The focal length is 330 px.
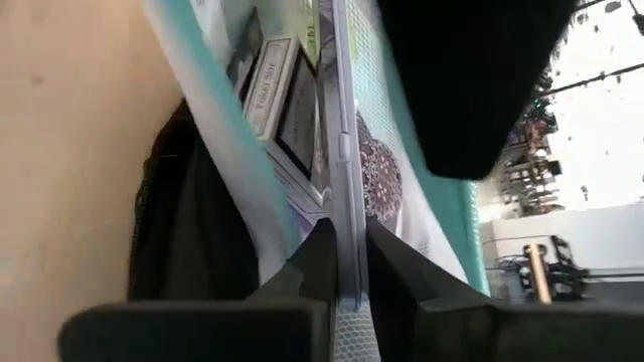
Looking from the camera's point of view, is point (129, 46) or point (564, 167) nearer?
point (129, 46)

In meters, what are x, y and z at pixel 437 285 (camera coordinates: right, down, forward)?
(0.023, 0.021, 0.065)

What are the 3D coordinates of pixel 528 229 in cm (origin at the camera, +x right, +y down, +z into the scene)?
(217.0, 50.7, 338.7)

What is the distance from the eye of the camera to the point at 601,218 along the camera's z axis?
10.102 ft

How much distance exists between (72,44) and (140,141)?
5.4 centimetres

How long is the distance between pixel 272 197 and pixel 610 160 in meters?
4.21

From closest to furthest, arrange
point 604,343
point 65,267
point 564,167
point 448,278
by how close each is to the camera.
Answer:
1. point 604,343
2. point 448,278
3. point 65,267
4. point 564,167

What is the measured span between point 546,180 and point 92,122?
4220 mm

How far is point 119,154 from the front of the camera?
0.17 metres

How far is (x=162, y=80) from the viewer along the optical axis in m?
0.20

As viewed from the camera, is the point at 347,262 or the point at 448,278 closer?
the point at 448,278

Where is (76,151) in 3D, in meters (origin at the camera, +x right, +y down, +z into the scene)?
(-0.113, -0.014, 0.151)

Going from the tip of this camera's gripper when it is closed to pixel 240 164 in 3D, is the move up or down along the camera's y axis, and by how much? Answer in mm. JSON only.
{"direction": "up", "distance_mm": 24}

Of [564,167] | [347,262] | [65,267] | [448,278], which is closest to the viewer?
[448,278]

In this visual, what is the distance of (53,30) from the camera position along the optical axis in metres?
0.15

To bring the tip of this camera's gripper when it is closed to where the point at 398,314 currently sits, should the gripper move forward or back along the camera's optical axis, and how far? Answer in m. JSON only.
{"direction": "back", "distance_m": 0.037}

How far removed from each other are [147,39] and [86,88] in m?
0.05

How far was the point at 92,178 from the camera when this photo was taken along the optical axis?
0.504 ft

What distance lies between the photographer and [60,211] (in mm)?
141

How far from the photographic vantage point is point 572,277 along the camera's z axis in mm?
2553

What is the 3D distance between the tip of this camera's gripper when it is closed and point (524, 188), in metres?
4.20

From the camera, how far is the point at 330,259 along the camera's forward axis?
7.6 cm

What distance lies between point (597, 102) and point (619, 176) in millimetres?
794

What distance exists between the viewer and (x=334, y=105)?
0.347ft

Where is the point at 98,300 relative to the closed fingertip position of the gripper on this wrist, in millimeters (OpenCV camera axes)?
(-109, 35, 35)

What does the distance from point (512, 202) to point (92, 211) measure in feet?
13.84

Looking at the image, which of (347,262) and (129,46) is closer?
(347,262)
